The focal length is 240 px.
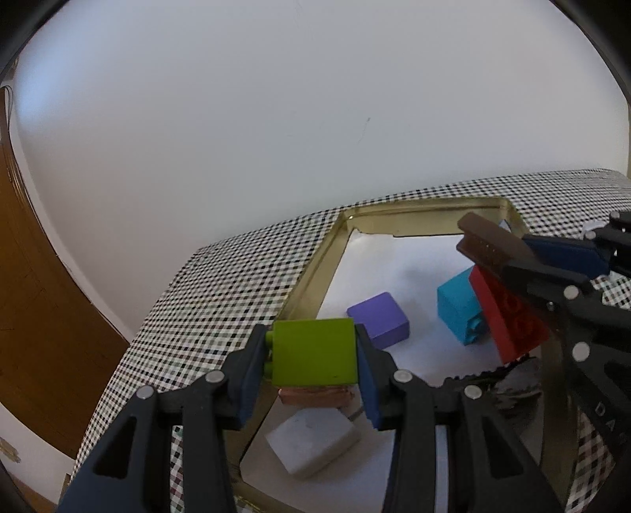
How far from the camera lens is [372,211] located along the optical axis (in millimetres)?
247

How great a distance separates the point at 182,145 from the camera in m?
0.384

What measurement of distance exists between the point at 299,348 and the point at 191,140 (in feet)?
1.498

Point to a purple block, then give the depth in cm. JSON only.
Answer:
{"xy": [379, 321], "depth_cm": 15.7}

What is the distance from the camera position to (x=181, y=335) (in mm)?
270

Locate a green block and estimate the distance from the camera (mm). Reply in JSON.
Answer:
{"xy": [314, 352], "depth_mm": 100}

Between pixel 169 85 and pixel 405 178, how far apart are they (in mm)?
476

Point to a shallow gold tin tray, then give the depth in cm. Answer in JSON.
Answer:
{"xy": [315, 272], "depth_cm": 21.3}

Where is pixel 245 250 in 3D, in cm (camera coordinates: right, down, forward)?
(-11.0, -3.5, 39.8)

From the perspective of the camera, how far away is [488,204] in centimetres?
18.0

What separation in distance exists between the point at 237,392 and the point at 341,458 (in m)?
0.089

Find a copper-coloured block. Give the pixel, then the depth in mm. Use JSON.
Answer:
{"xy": [315, 395], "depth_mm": 128}

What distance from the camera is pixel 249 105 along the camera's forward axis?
0.327 metres

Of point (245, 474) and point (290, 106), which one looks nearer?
point (245, 474)

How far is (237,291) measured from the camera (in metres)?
0.304

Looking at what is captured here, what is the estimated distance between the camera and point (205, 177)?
428 mm

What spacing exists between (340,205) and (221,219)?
25.4 centimetres

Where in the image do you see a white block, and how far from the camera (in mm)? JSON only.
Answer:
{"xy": [314, 443], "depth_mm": 114}

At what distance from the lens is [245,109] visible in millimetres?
332

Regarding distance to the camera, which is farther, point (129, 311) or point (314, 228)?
point (129, 311)

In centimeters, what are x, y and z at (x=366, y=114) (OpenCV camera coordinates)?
(8.4, -24.2, 31.1)

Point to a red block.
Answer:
[508,319]
